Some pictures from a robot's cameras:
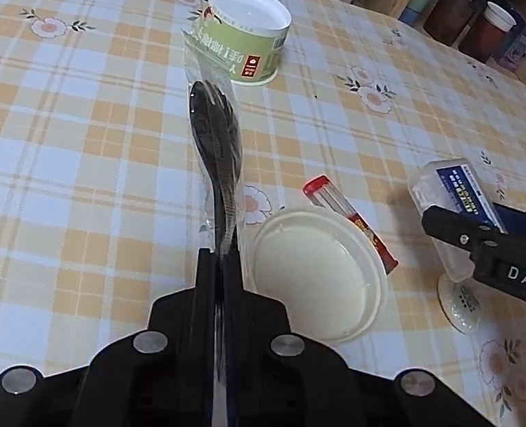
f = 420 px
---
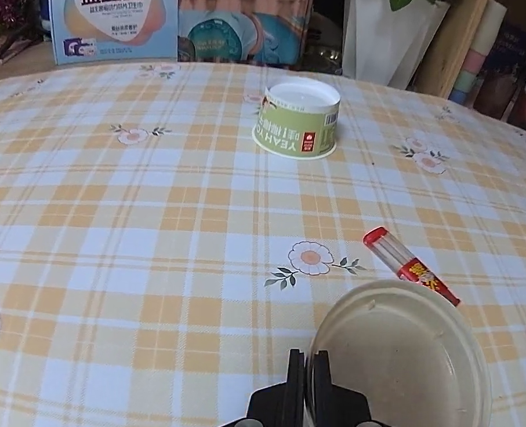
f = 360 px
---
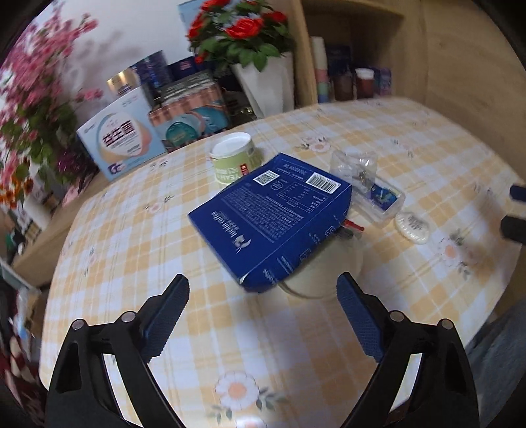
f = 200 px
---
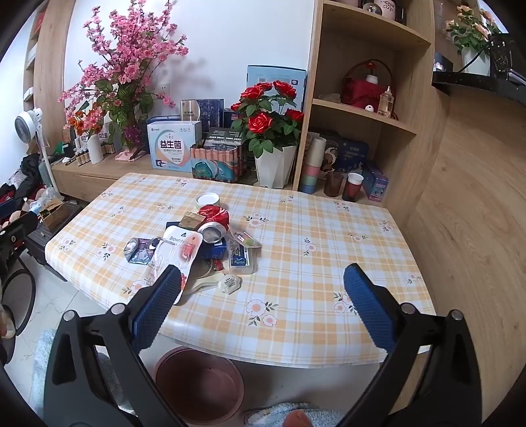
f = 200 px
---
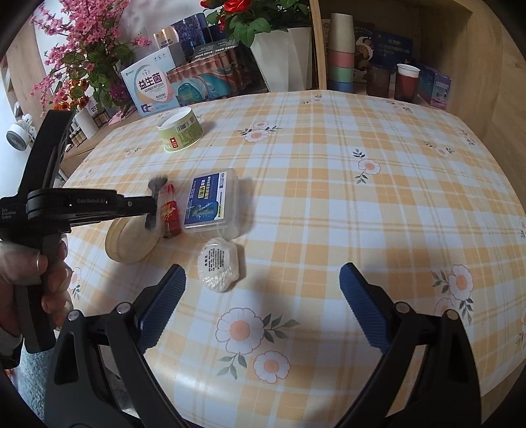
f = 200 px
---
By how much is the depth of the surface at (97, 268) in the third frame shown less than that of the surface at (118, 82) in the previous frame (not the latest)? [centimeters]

48.8 centimetres.

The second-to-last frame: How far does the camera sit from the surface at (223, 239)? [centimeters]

~47.2 centimetres.

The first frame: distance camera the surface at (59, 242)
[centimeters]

~20.9 centimetres.

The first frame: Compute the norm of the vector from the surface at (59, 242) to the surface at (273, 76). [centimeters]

~23.8 centimetres.

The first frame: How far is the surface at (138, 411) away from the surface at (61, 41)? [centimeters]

~31.2 centimetres.

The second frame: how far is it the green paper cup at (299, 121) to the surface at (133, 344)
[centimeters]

~22.8 centimetres.

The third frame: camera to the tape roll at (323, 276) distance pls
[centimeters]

~18.7 centimetres.

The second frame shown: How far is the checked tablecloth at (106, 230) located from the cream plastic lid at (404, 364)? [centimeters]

~21.6 centimetres.

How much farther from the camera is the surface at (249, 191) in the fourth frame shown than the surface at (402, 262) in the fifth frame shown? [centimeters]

60.0 centimetres.

